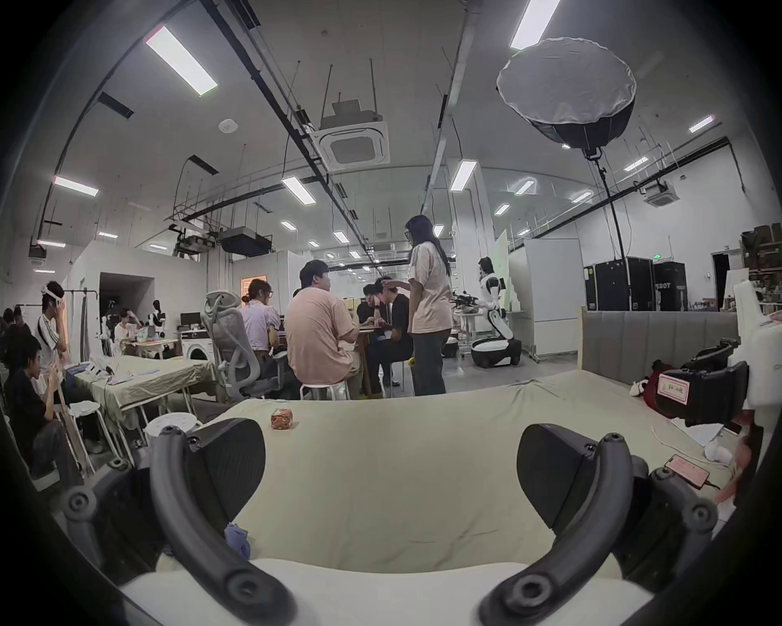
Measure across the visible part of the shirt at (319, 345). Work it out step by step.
True span ≈ 62.8 cm
Endpoints: (318, 384), (321, 289)
Span in the image = √((321 − 318)² + (384 − 289)²) = 95 px
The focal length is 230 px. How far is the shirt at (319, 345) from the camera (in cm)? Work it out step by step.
Distance = focal length × true span ÷ span in the image = 230 × 62.8 ÷ 95 = 152.0 cm
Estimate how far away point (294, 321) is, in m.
1.409
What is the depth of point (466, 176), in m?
3.967
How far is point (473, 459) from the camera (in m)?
0.561
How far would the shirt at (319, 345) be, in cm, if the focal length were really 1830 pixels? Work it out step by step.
Distance = focal length × true span ÷ span in the image = 1830 × 62.8 ÷ 95 = 1209.7 cm
